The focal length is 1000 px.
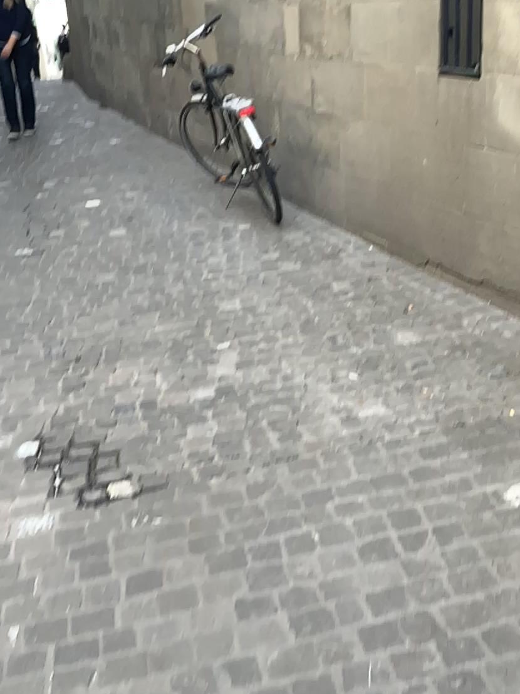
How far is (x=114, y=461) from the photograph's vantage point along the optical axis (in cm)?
331

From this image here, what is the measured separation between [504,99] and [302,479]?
1.85 m

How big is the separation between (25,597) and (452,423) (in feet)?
4.73

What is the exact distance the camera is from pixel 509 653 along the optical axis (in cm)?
218

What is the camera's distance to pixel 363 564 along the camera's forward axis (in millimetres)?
2574

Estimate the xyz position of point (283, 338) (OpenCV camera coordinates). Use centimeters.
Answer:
(10, -3, 418)

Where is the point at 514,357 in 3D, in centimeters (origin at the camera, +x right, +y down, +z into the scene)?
(96, 4, 374)

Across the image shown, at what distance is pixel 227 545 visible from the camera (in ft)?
8.98

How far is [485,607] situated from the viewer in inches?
92.4

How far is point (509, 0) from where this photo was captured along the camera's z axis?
149 inches

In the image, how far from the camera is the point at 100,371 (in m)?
4.06

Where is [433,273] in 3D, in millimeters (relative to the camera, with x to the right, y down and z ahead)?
(844, -358, 4789)

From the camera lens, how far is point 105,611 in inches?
99.9

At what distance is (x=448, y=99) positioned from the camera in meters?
4.31
